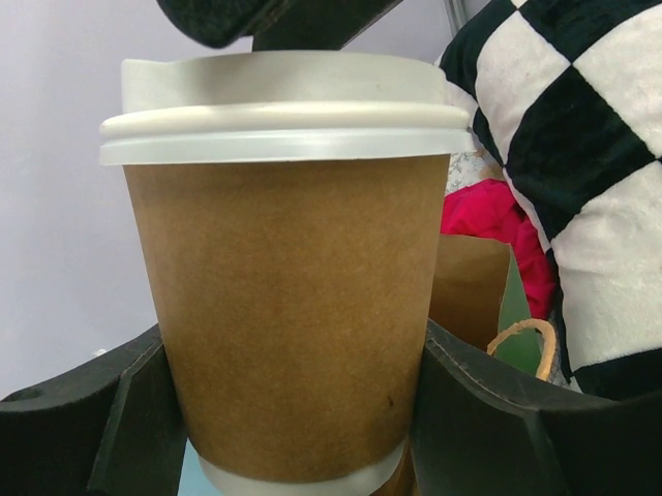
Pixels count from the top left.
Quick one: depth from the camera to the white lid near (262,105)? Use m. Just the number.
0.070
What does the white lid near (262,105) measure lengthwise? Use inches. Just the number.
2.5
